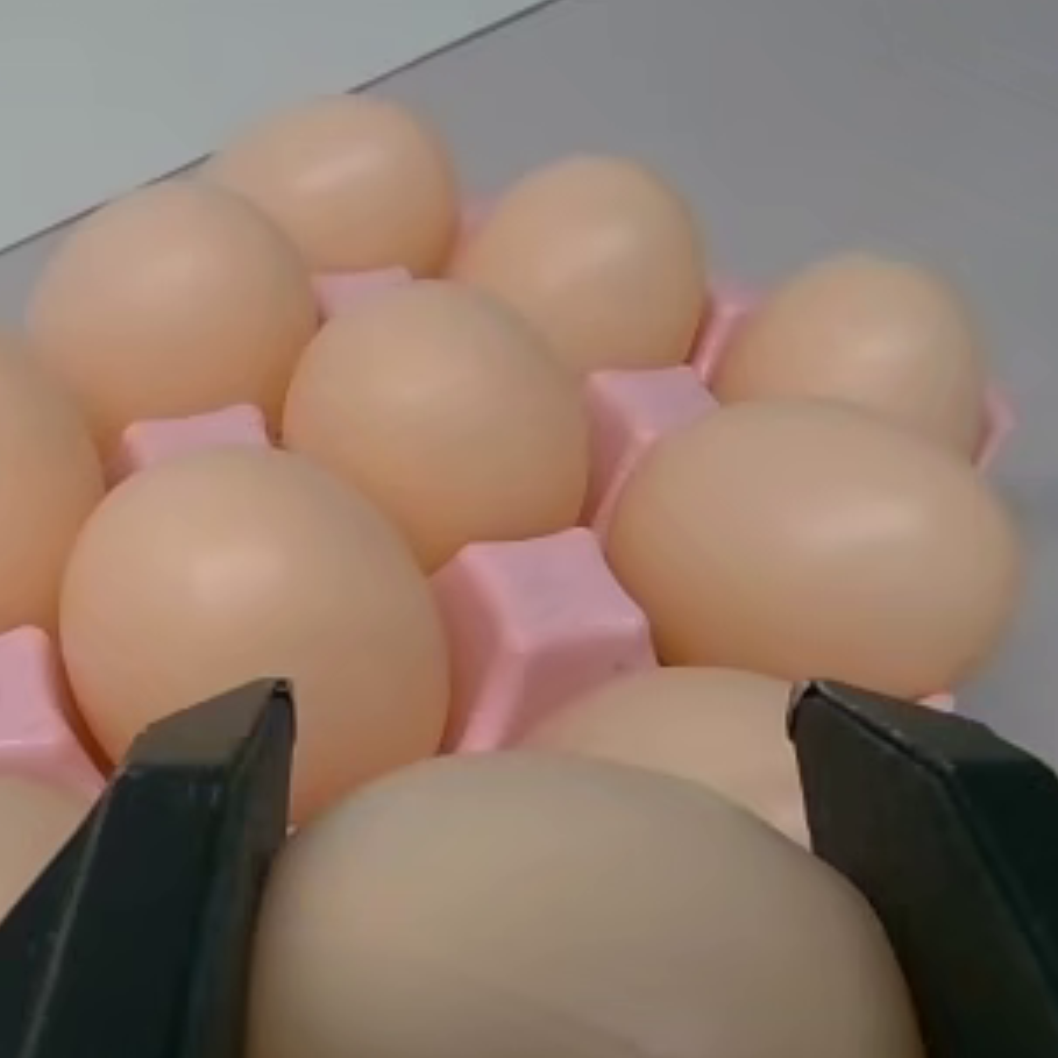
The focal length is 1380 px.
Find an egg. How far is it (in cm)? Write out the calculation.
Pixel: (787, 539)
Opposite edges: (616, 513), (1020, 573)
Span in pixels = sqrt((1020 - 616)**2 + (573 - 513)**2) = 408 px
Actual span ~ 4.7 cm
Distance from the camera = focal length * actual span / span in pixels = 1380 * 4.7 / 408 = 15.9 cm
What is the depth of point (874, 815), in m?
0.086
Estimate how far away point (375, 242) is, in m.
0.206
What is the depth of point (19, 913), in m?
0.073
